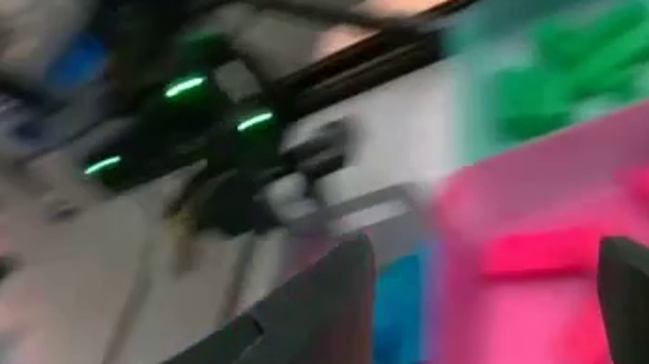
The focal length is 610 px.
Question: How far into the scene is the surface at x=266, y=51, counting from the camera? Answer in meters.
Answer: 0.740 meters, roughly.

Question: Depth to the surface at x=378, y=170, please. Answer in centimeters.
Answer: Roughly 59.6 centimeters.

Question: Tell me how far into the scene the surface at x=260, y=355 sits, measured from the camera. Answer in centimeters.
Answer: That's 6.7 centimeters.

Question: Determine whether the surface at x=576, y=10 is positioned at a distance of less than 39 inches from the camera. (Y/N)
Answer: Y.

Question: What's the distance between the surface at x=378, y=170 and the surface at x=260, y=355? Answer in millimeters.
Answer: roughly 534 millimeters

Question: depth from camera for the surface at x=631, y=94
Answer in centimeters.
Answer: It's about 42.7 centimeters away.

